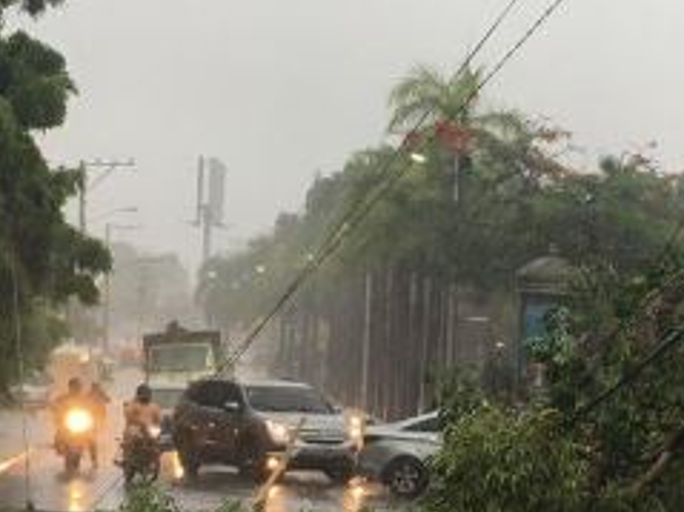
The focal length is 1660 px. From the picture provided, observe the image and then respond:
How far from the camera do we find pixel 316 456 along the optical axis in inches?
1119

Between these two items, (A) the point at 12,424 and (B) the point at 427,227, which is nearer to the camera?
(B) the point at 427,227

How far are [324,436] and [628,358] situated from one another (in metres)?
15.0

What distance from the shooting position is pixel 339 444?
28.6 metres

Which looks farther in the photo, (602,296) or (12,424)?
(12,424)

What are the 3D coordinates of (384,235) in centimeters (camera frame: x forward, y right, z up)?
(4723, 123, 56)

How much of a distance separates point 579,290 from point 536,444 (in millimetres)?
3433

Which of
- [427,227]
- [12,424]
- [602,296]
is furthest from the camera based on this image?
[12,424]

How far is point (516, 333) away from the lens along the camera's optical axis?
145ft

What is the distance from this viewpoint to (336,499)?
25.5 meters

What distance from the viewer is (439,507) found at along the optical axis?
15080 mm

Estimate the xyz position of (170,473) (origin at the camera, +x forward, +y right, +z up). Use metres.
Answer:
(30.95, -3.20, -4.06)

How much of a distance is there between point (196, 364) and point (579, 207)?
11.5 m

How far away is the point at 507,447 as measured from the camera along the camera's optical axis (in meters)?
13.3

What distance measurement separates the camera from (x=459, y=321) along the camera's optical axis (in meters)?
50.1

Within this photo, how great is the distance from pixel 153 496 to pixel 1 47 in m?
11.3

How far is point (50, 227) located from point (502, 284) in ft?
64.1

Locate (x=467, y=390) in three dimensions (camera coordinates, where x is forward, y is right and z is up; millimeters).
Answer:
(15452, 1179, -1258)

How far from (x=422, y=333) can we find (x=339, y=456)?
1052 inches

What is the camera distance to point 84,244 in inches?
1133

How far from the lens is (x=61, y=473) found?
30.5 metres

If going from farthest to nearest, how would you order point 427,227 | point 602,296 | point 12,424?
1. point 12,424
2. point 427,227
3. point 602,296
